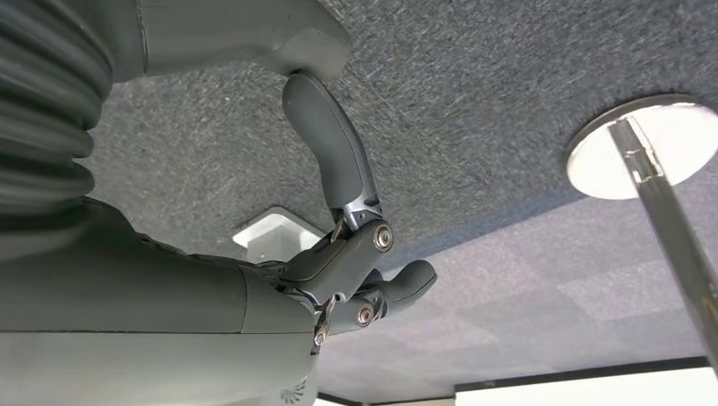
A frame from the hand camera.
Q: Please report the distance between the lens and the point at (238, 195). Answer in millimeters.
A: 1332 mm
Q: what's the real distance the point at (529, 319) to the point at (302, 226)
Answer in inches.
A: 51.9 in
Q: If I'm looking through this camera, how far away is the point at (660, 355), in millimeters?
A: 2220 mm
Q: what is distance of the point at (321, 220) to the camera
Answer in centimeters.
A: 140.3 cm
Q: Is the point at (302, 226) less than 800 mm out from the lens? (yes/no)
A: no
